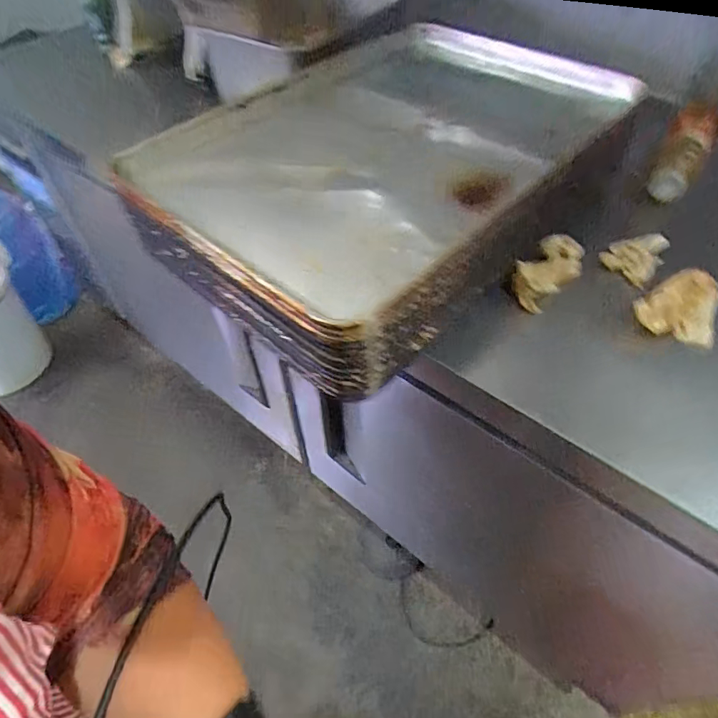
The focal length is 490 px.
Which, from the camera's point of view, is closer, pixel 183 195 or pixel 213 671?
pixel 213 671

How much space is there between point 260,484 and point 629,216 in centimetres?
110.3

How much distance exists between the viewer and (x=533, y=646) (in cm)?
103.9

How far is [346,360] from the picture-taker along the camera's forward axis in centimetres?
43.6

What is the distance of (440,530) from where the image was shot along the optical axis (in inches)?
42.60

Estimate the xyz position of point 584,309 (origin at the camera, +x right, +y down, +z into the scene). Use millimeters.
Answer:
(304, -67, 668)

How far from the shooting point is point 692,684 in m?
0.92

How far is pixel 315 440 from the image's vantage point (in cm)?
103.8

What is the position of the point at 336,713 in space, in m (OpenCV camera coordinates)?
(-0.047, 0.748, 1.042)

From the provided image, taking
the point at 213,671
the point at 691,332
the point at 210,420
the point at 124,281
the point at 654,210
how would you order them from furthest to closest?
the point at 210,420 > the point at 124,281 > the point at 654,210 > the point at 691,332 > the point at 213,671

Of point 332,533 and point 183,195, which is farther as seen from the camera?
point 332,533

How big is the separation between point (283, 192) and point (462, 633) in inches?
38.73

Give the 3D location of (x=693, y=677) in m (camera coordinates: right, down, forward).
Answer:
(0.620, 0.591, 0.916)

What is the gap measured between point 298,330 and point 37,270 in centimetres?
141.8

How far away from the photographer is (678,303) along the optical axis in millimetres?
545

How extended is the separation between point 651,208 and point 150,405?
1.46 meters

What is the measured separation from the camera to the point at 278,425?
1.11 meters

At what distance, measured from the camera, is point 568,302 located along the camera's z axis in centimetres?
66.4

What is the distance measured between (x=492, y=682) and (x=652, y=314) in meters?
0.87

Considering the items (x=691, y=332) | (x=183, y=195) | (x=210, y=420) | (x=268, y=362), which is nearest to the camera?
(x=691, y=332)

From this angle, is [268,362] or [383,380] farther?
[268,362]

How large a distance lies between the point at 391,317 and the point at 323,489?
3.178 feet

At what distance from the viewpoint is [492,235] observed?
550 millimetres
